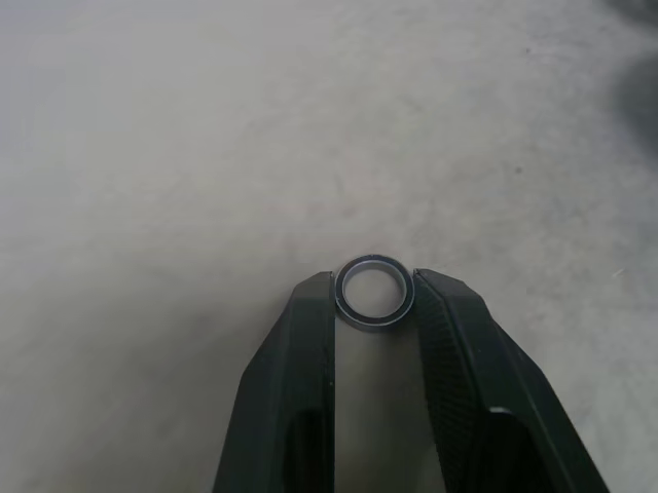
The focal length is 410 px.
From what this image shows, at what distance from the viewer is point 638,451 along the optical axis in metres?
0.083

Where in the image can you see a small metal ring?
(374, 291)

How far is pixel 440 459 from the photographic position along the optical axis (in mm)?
74

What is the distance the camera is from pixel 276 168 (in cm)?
13.0

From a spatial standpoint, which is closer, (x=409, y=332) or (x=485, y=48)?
(x=409, y=332)

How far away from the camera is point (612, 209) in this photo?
11.2 cm

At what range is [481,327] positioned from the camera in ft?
0.228

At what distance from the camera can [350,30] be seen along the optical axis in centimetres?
16.5

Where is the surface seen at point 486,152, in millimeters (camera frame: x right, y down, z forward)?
(49, -30, 126)

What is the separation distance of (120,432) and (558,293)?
0.111 m

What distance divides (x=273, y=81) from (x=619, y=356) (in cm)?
13.8

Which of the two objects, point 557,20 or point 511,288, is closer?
point 511,288

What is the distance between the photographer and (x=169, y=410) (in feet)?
0.304

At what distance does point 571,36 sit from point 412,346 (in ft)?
0.450

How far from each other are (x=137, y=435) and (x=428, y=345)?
6.7 centimetres

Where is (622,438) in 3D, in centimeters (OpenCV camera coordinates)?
(6.2, 4.0, 8.5)

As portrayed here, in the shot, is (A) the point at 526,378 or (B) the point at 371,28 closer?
(A) the point at 526,378

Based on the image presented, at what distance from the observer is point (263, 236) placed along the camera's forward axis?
4.64 inches
